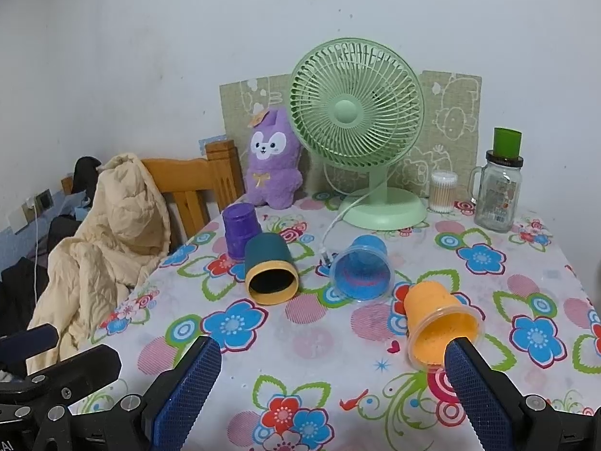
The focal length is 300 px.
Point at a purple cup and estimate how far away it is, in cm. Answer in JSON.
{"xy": [242, 225], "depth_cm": 43.5}
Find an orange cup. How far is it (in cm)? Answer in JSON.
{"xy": [429, 314], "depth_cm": 25.0}
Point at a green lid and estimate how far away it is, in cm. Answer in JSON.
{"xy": [507, 140], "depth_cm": 41.5}
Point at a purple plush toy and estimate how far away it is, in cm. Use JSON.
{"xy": [274, 177], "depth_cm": 59.6}
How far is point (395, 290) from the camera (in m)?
0.384
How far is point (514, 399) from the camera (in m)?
0.070
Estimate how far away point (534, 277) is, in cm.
37.6
